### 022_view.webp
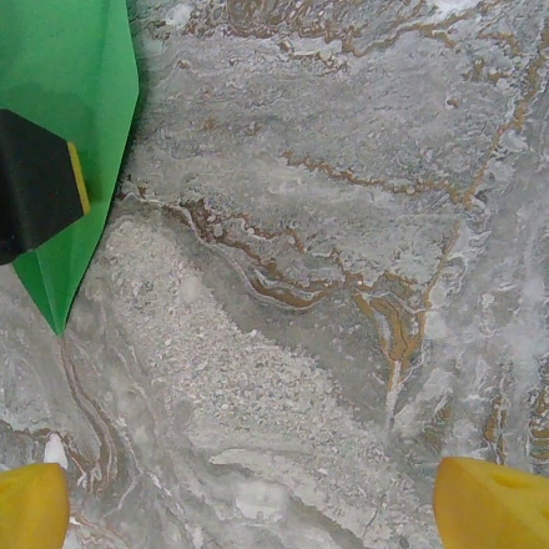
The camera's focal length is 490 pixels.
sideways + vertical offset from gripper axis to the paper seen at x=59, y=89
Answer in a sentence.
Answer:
To face the paper seen at x=59, y=89 head-on, the hand should translate 10.0 centimeters to the left and 6.4 centimeters up.
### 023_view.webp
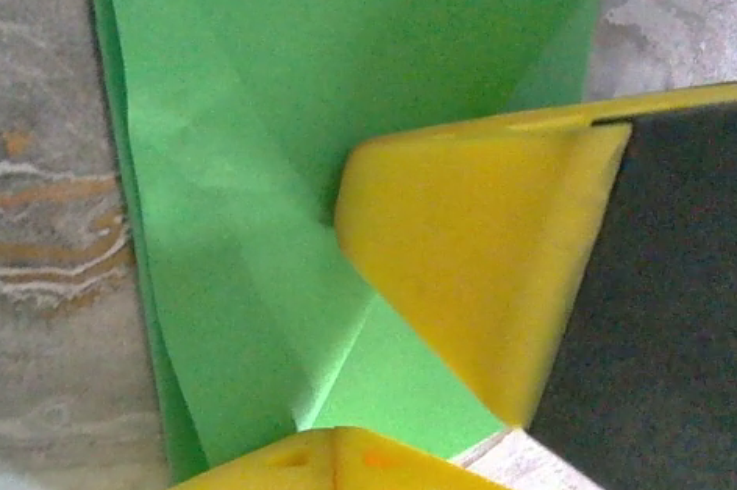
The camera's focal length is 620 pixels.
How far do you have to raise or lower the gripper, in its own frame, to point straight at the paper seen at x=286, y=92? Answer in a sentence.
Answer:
To line the gripper up with the paper seen at x=286, y=92 in its own frame, it must move 5.4 centimeters up.
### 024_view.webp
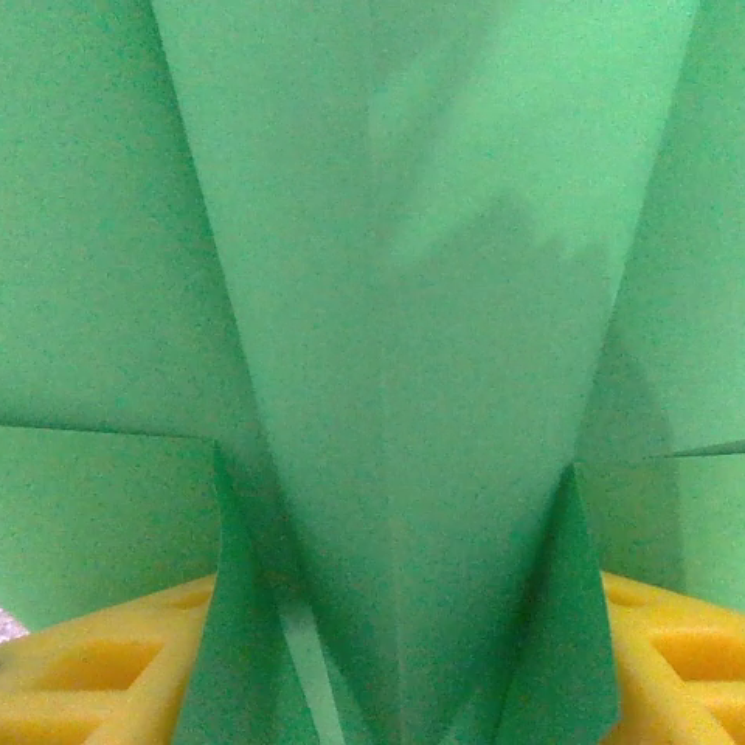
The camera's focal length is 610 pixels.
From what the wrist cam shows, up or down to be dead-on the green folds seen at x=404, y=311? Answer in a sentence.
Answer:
To be aimed dead at the green folds seen at x=404, y=311, I should move in my camera view up.
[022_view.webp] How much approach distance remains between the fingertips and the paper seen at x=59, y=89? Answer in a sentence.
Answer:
In the gripper's forward direction, the gap from the tips to the paper seen at x=59, y=89 measures 21.3 centimeters.
